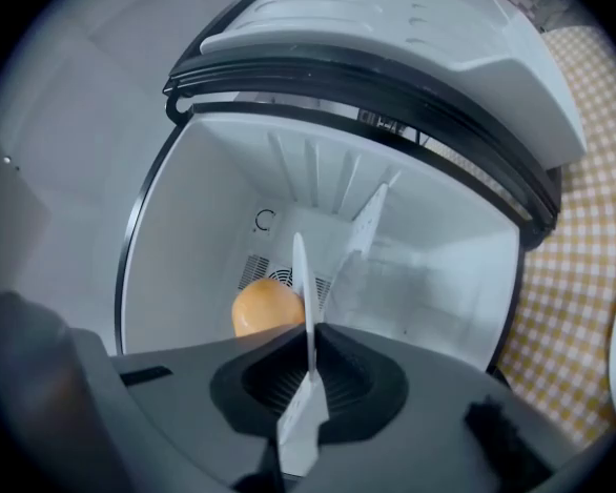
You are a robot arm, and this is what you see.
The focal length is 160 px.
Query: Depth of the spot at pixel <170, 304> from the viewer in centimeters?
Result: ~18.8 cm
Query: Relative to the spot at pixel <324, 327>, how far back does the spot at pixel <412, 233> sit in centimeters?
Result: ~13.6 cm
Query: The spot at pixel <390, 221> is how far from the camera in centimeters?
Result: ~22.7 cm
Query: Give the 3D distance separating the spot at pixel <170, 304> and the spot at pixel <412, 233>. [centimeters]
Result: ~39.5 cm
Query: Which is further into the scene, the spot at pixel <325, 244> or the spot at pixel <268, 153>?
Result: The spot at pixel <325, 244>
Query: The spot at pixel <373, 117> is less than 4 cm from camera, true?
Result: No
Query: Any idea how far the spot at pixel <373, 117> is from the spot at pixel <325, 244> in centimeters?
Result: ~24.9 cm
